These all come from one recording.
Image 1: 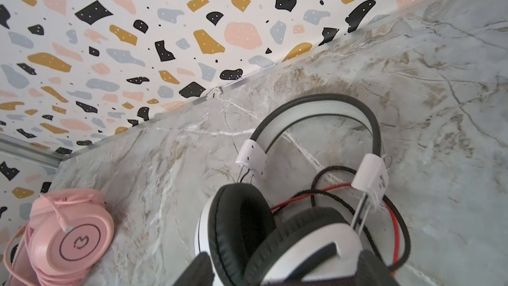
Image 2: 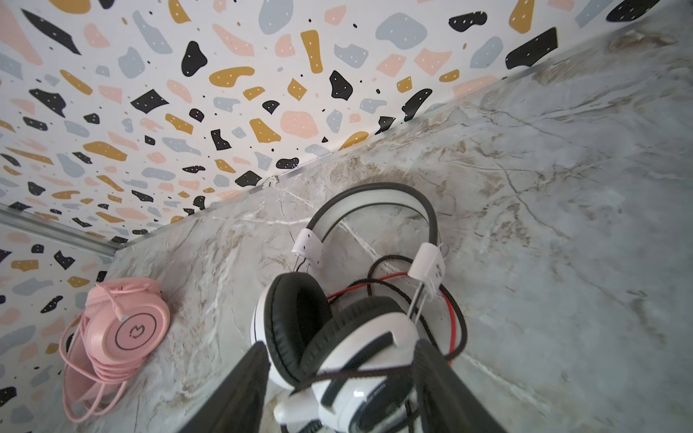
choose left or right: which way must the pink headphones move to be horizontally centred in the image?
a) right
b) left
a

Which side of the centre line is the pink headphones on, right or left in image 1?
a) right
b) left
b

